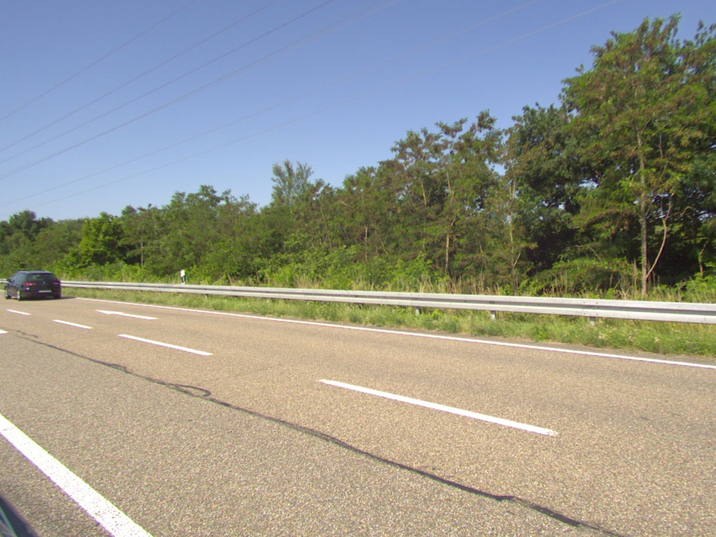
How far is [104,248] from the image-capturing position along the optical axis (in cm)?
4730

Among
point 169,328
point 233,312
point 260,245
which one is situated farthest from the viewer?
point 260,245

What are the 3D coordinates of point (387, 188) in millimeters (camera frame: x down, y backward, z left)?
(-3810, -23796, -1433)

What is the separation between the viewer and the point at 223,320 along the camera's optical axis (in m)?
13.9

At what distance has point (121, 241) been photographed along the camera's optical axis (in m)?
46.8

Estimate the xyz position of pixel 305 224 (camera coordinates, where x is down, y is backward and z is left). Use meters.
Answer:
(-2.74, -30.95, 3.29)

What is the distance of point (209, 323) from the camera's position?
1323 centimetres

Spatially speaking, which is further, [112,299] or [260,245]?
[260,245]

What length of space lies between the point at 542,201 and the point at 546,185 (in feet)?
2.44

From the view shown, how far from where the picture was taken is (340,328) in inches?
453

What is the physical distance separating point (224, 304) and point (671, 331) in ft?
42.7

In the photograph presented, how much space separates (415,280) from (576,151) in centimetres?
866

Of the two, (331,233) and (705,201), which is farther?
(331,233)

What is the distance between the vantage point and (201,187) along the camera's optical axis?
123 ft

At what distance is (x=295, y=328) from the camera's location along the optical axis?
11707 millimetres

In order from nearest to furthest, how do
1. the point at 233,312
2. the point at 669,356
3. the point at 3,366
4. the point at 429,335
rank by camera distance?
the point at 669,356 → the point at 3,366 → the point at 429,335 → the point at 233,312

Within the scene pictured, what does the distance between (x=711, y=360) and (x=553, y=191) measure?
1460 centimetres

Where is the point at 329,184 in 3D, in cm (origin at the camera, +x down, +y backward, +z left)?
(-433, -2586, 147)

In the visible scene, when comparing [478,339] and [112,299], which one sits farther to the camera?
[112,299]

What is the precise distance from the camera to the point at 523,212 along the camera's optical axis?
2034cm

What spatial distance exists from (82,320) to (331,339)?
9150 millimetres

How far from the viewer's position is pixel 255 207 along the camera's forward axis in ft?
119

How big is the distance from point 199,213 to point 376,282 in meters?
23.7
